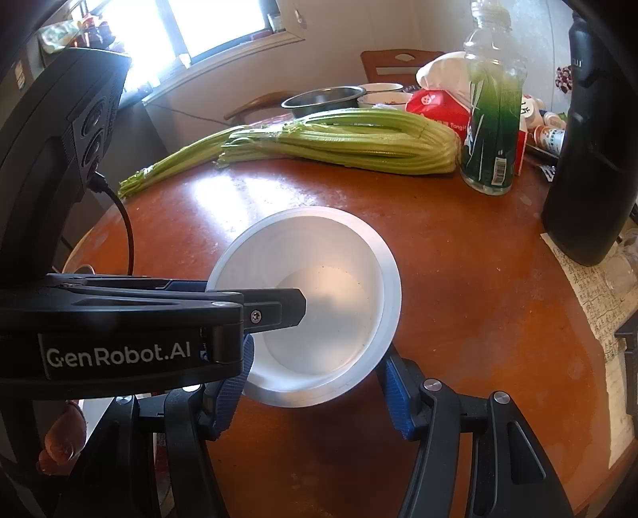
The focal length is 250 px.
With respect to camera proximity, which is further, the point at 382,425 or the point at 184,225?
the point at 184,225

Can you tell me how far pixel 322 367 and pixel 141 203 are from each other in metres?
0.534

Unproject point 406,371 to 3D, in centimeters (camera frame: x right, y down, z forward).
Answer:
(3.4, 3.7, 8.3)

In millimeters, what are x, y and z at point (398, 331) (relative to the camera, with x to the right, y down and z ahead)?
(59, 41, 161)

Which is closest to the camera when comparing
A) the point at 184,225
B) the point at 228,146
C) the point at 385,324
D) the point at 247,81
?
the point at 385,324

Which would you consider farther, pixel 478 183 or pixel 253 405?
pixel 478 183

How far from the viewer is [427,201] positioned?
0.768 ft

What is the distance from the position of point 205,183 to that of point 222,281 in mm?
324

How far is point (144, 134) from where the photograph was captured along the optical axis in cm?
91.0

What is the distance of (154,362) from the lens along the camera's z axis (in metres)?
0.040

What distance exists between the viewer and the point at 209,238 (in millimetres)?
277

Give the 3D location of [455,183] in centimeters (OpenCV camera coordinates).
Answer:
(16.6, -10.5, 24.3)

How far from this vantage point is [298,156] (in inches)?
13.21

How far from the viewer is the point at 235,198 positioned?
1.047 ft

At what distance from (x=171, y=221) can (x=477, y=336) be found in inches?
16.15

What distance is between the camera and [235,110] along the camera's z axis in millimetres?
1033

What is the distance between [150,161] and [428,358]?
4.622ft

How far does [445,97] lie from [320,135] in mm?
187

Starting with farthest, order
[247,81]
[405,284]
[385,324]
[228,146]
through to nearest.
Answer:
1. [247,81]
2. [228,146]
3. [405,284]
4. [385,324]

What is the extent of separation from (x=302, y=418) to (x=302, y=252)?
4.27 inches

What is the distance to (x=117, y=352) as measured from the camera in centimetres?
3.4

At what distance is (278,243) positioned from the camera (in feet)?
0.502

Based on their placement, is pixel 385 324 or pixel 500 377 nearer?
pixel 385 324
